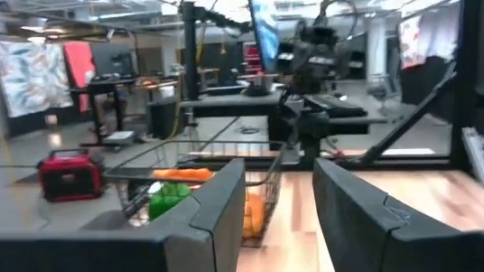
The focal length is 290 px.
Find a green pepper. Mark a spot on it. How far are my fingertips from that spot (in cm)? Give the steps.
Where the fingertips would meet: at (280, 170), depth ≈ 11.0 cm
Green pepper: at (173, 192), depth ≈ 50.5 cm
Forward = object depth − fingertip depth = 50.5 − 11.0 = 39.5 cm
Right of the fingertips ≈ -14.8 cm
Down from the fingertips ≈ 10.8 cm
Straight-line distance = √(forward² + right² + down²) = √(39.5² + (-14.8)² + 10.8²) = 43.5 cm
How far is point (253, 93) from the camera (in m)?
1.220
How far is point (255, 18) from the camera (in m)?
1.107
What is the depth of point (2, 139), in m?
4.074
